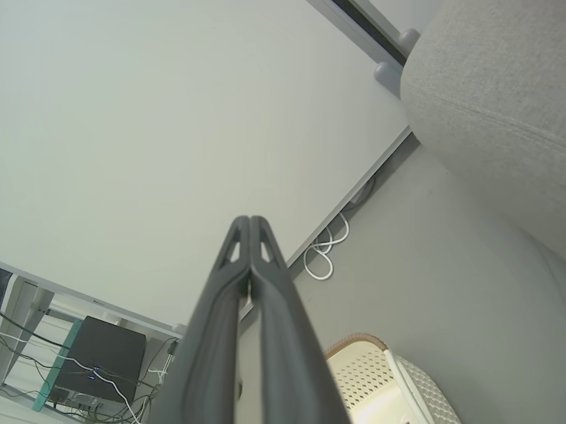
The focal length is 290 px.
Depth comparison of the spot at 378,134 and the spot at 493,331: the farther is the spot at 378,134.
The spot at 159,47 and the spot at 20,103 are 32.3 centimetres apart.
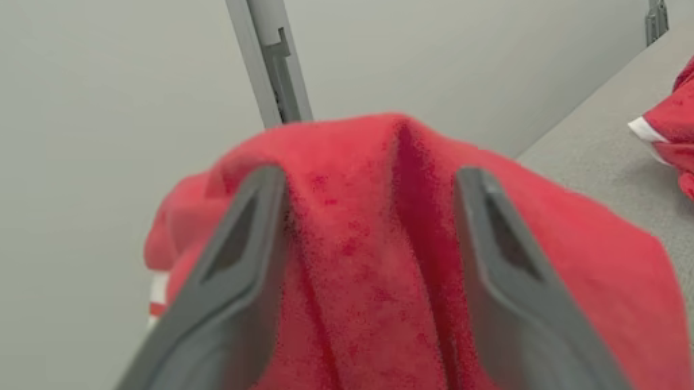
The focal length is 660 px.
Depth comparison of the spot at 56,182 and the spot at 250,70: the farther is the spot at 250,70.
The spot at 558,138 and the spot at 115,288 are 46.7 centimetres apart.
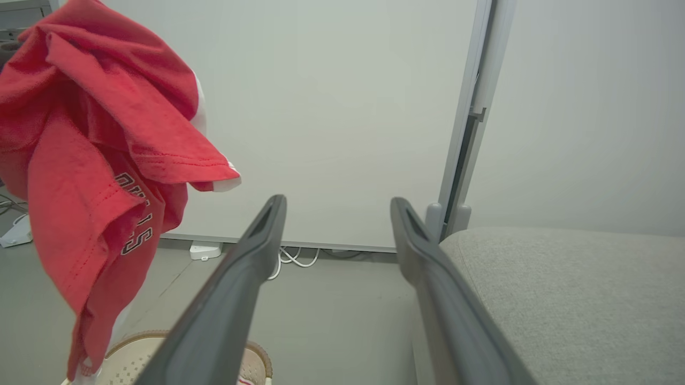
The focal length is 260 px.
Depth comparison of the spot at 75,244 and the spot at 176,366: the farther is the spot at 75,244.
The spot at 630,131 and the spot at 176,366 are 93.0 centimetres apart.
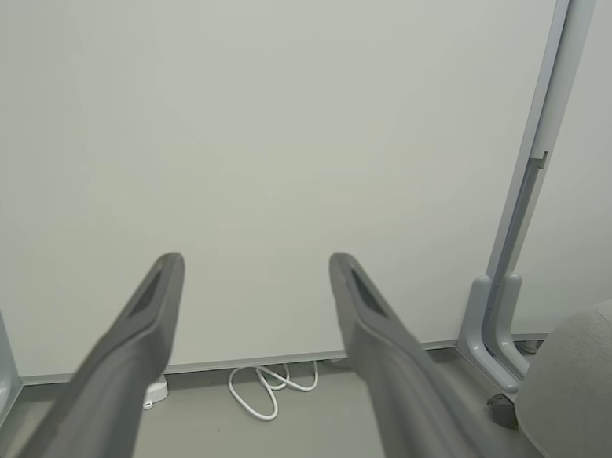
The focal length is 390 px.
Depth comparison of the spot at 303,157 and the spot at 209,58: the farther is the spot at 303,157.
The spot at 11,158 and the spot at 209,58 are 33.5 centimetres apart.
